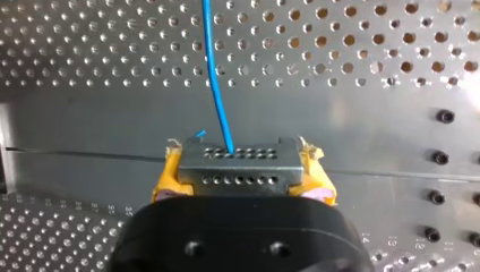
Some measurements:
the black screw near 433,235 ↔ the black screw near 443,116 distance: 9 cm
